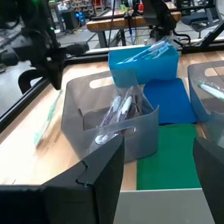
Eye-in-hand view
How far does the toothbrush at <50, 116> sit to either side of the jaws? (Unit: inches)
8.7 in left
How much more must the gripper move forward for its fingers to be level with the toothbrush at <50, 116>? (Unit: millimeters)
334 mm
